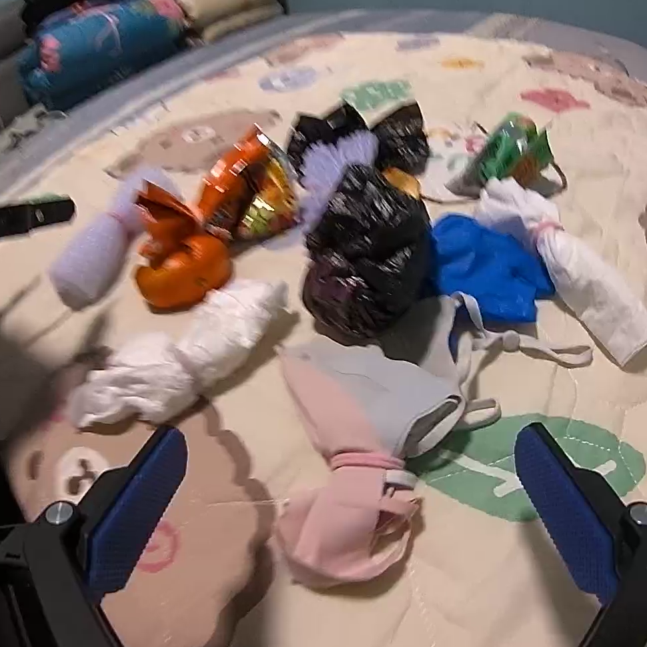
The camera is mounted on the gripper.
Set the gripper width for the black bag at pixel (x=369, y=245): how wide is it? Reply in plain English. Looks like 5.9 cm.
